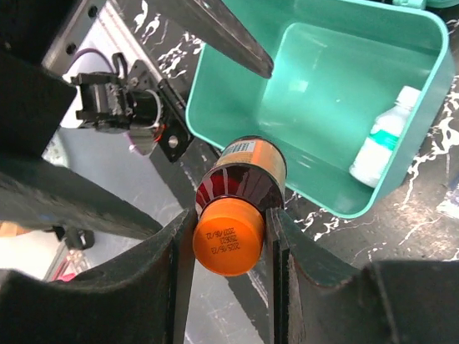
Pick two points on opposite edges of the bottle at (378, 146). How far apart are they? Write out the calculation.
True span ≈ 9.9 cm
Edge pixels: (360, 181), (411, 87)
Span in the image = sqrt((411 - 360)^2 + (181 - 87)^2) = 107 px
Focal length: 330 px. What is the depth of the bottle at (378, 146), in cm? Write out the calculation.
Distance from the camera = focal length * true span / span in the image = 330 * 9.9 / 107 = 30.5 cm
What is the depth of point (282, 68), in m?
0.42
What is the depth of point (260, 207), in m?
0.15
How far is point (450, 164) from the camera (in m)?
0.32
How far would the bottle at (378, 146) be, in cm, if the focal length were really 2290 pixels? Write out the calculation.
Distance from the camera = focal length * true span / span in the image = 2290 * 9.9 / 107 = 211.9 cm
